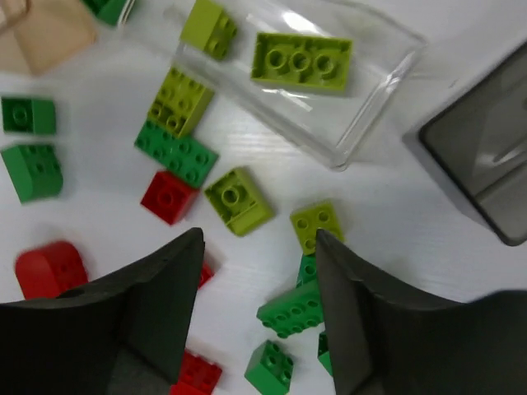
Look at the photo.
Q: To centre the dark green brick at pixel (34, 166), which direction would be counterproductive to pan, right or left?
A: right
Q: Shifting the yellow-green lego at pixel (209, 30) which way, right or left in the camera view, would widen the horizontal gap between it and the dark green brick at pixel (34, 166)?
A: right
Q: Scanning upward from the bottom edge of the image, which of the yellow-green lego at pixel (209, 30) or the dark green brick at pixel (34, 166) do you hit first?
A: the dark green brick
